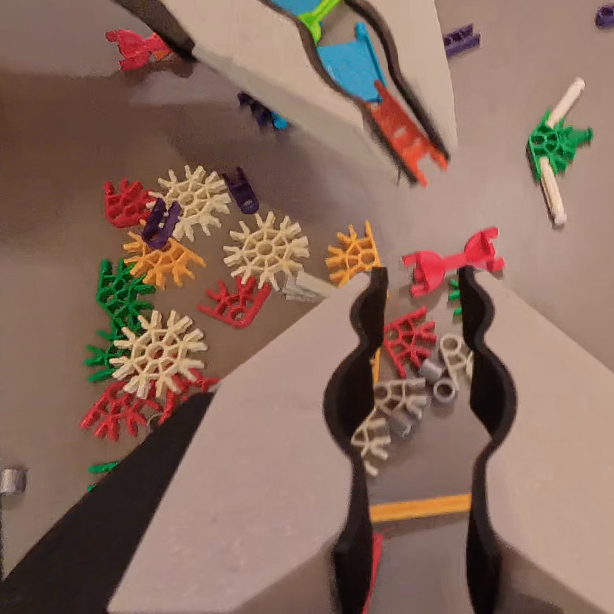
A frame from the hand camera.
> Estimate the distance that separates pixel (497, 250) and pixel (334, 131). Give it in cm.
13.2
> How far into the scene is pixel (249, 259), counting from the camera, in cm?
28.4
> What's the camera depth reading for pixel (334, 131), in cm?
16.2
> Camera-to-pixel (408, 388) range, in cm?
24.5
> Tell me the distance from the camera to pixel (497, 250). Give it in cm.
26.3
